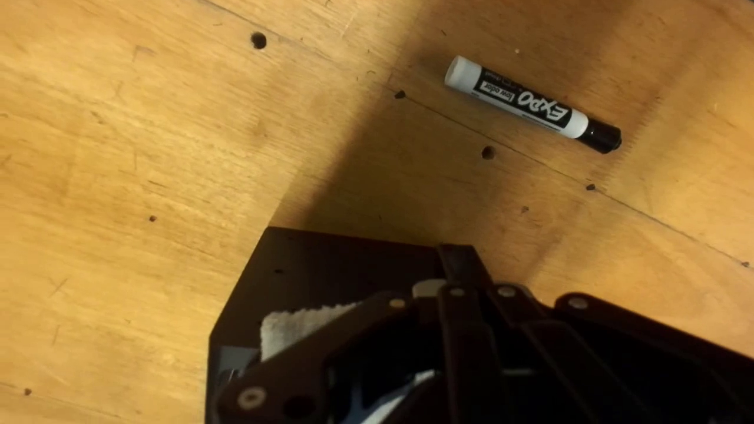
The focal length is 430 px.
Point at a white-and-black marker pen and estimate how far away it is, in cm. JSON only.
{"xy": [469, 78], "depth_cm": 25.3}
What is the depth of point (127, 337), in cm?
30.8
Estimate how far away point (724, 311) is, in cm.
33.8
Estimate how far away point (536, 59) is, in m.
0.269
